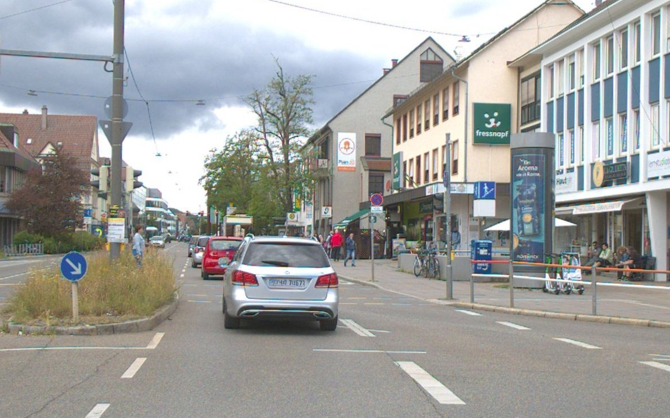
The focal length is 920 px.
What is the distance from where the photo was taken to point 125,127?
73.5 feet

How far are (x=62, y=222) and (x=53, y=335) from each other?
69.3 m

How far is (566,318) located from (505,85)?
30164 mm

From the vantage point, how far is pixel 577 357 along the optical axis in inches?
449

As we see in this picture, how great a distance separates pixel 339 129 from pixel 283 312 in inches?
2452

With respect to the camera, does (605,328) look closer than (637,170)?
Yes

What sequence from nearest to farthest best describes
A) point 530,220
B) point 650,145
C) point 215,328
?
point 215,328 → point 530,220 → point 650,145

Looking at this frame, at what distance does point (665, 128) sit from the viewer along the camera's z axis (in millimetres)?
32209

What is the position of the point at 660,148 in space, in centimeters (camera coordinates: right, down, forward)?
(1142, -204, 3217)

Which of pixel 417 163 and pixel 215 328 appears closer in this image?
pixel 215 328

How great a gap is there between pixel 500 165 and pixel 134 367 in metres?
38.3

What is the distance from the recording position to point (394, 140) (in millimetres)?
64468

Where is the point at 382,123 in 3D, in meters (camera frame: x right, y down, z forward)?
(3.91, -6.77, 75.93)

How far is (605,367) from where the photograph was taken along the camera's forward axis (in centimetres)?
1052

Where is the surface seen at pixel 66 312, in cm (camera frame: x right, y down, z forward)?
(-423, 155, 1439)

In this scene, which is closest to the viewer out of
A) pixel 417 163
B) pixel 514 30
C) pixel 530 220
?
pixel 530 220

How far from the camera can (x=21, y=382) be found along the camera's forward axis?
29.1ft

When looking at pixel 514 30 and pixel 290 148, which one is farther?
pixel 290 148

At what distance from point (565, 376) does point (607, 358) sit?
5.51 feet

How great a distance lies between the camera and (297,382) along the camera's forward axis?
29.7 feet

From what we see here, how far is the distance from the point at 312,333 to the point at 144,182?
9.92 meters

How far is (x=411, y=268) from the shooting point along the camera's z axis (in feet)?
126

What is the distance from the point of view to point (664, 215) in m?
33.3
